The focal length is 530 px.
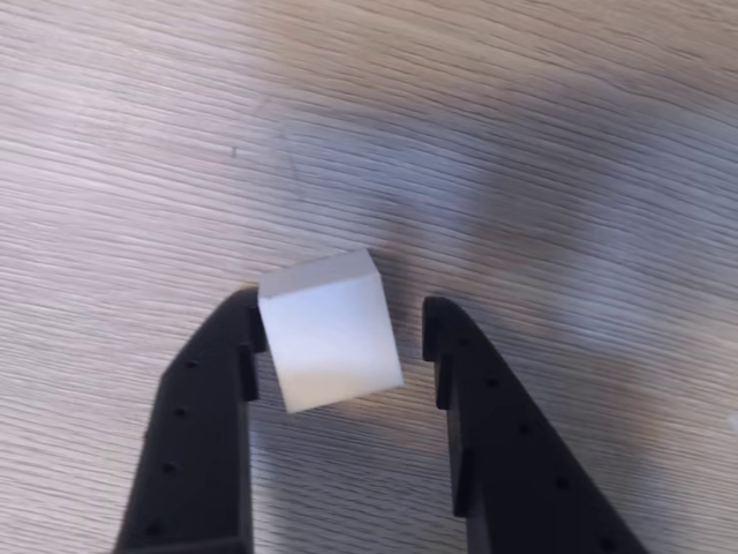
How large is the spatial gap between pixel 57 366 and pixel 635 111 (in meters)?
0.175

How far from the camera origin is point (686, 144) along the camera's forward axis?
133 mm

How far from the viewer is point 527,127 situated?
0.435ft

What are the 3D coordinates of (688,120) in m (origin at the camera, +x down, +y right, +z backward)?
(-0.044, 0.103, -0.132)

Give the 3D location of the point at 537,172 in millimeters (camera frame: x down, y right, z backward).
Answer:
(-23, 47, -130)

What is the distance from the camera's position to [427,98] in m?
0.126

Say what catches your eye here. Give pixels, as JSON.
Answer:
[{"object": "block", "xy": [328, 346]}]

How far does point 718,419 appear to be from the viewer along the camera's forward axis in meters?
0.141

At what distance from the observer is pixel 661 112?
13.2 centimetres

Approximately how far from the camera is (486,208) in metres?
0.131

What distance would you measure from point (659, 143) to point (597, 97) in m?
0.025

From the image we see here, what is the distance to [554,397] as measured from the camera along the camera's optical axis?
0.136 meters

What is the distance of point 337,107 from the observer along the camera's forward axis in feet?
0.403

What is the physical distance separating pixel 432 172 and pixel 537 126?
1.34 inches

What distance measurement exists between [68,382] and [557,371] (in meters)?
0.131
